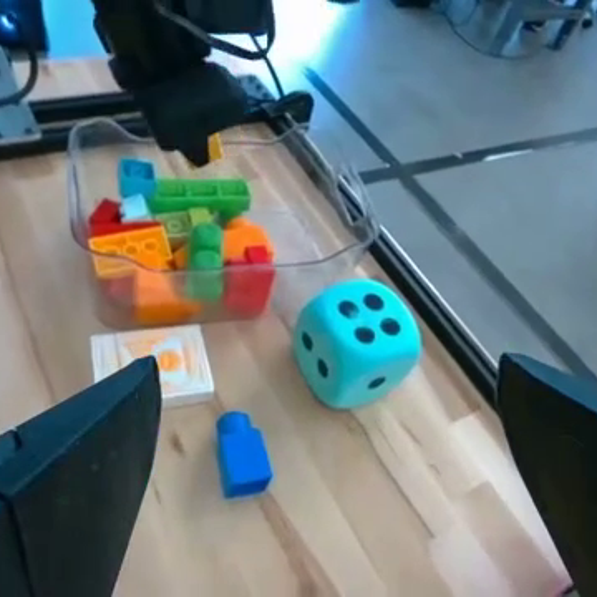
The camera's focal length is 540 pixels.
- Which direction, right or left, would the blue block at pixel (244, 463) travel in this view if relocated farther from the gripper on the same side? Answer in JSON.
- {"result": "left"}
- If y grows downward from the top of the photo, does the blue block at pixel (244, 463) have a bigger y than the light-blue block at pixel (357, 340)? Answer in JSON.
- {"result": "yes"}
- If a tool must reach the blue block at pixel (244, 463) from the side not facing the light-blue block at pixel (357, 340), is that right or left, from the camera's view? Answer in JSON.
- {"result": "left"}
